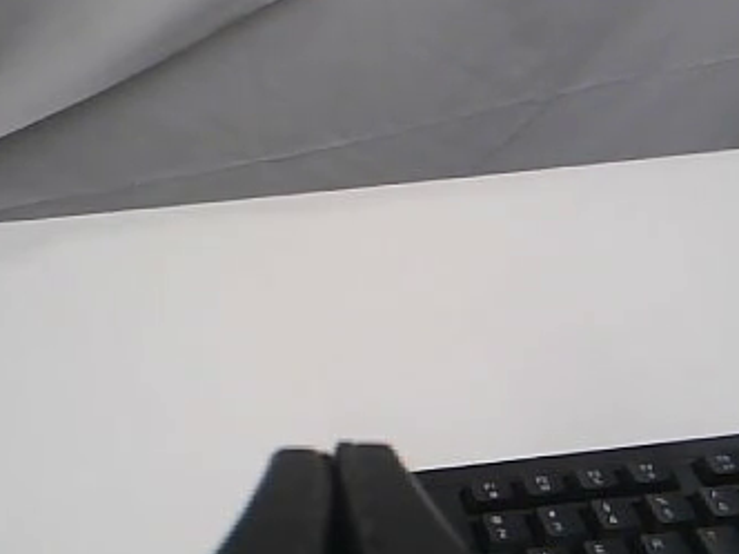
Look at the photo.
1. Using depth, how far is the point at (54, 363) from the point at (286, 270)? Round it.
Roughly 13 centimeters in a straight line.
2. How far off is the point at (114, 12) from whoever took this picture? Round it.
About 87 centimeters from the camera.
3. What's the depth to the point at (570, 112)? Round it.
About 104 centimeters.
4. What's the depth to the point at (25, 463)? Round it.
It's about 44 centimeters away.
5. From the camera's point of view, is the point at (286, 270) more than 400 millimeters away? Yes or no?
Yes.
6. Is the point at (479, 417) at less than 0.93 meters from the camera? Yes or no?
Yes.
